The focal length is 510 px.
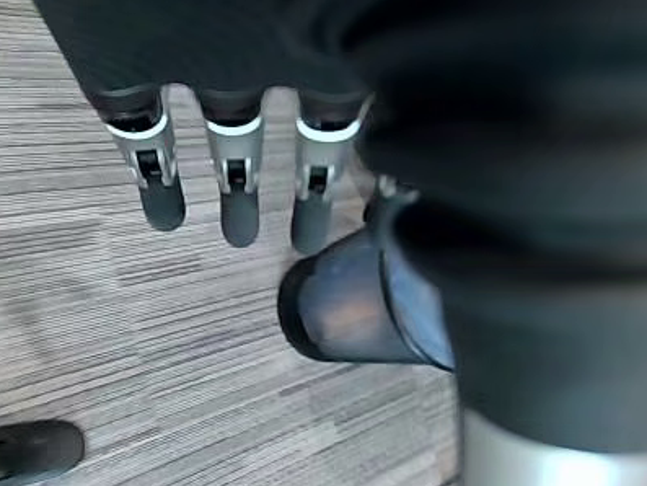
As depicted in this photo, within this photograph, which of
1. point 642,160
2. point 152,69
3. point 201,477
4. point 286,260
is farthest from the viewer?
point 286,260

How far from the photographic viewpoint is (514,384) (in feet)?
0.20

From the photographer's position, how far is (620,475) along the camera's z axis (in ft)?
0.22

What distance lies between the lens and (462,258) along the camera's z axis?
0.210 feet

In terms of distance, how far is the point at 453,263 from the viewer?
0.06m

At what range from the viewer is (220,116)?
150mm

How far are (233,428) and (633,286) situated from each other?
624 mm

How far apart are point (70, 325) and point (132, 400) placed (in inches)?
4.22

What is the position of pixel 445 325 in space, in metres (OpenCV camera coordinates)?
(0.016, 0.011, 0.066)

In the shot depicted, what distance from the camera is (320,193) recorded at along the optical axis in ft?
0.54

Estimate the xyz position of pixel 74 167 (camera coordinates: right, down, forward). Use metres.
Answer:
(-0.279, -0.082, 0.589)

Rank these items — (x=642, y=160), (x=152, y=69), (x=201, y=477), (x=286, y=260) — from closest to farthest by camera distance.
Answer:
(x=642, y=160) < (x=152, y=69) < (x=201, y=477) < (x=286, y=260)

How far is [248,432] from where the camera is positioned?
0.62 meters

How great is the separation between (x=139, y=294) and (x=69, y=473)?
0.21m

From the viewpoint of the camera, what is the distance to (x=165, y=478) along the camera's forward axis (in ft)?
1.84

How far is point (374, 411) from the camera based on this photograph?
733 mm

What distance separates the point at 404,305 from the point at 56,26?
45.7cm

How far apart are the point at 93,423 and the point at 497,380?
0.58m

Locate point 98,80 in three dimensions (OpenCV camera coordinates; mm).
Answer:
(-42, -30, 101)

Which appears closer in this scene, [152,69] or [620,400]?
[620,400]

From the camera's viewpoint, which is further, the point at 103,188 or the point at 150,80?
the point at 103,188

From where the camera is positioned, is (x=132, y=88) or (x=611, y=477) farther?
(x=132, y=88)

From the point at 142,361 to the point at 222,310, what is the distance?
11.6 cm
